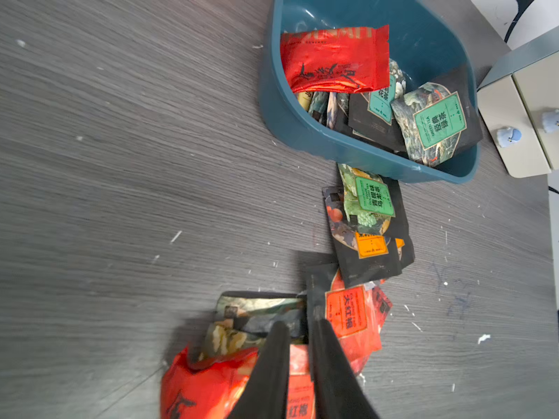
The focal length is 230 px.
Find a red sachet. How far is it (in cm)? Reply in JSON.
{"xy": [331, 60], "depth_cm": 19.7}
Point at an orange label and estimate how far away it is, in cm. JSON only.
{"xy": [345, 301], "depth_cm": 20.9}
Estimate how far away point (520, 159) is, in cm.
40.3
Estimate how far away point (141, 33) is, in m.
0.17
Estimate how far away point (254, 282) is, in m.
0.19
